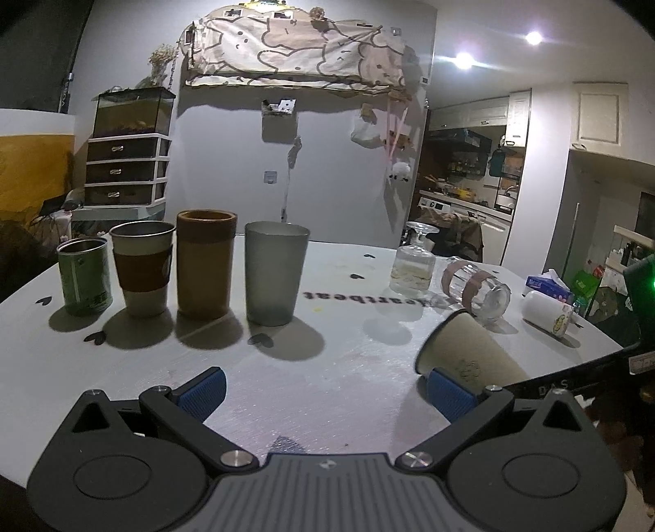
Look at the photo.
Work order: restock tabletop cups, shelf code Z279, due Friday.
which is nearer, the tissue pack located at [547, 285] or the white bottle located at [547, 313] The white bottle.
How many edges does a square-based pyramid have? A square-based pyramid has eight edges.
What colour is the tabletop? White
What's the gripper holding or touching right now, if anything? A tipped-over beige cup, seemingly
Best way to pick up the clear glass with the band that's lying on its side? Close gently around its body with light force so it doesn't crack or roll away.
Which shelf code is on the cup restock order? The shelf code is Z279.
